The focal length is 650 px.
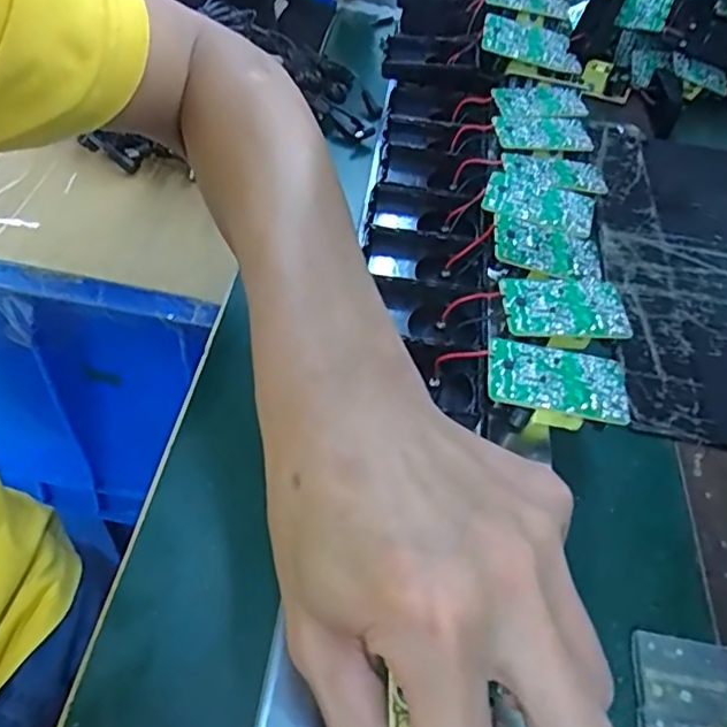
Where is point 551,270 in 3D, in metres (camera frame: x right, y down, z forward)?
(0.102, -0.050, 0.351)

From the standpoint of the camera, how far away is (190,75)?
31.2 centimetres

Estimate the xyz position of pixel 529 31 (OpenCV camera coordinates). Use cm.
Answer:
(12.5, -24.9, 48.5)

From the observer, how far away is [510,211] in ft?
1.24

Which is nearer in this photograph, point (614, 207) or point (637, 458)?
point (637, 458)

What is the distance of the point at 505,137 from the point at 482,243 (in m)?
0.12

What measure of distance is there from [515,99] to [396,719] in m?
0.42

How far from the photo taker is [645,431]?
1.302 ft

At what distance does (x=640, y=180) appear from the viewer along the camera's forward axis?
1.842 ft

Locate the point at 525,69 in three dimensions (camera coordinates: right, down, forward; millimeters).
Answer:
(120, -219, 482)

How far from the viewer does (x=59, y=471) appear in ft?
2.13

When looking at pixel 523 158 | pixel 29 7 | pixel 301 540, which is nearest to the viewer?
pixel 301 540

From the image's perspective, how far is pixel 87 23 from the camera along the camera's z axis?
274mm

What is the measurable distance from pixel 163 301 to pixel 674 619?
1.212 ft

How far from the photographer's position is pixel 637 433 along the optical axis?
0.40 meters

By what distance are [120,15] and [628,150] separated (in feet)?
1.55

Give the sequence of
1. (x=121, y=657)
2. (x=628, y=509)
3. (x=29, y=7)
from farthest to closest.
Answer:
(x=628, y=509) → (x=121, y=657) → (x=29, y=7)

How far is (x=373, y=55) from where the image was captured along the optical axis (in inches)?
28.43

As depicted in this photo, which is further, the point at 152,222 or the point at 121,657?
the point at 152,222

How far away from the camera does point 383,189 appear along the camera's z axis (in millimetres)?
415

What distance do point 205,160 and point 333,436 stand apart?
0.624 ft

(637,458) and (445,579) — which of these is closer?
(445,579)

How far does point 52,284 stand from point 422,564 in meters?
0.39
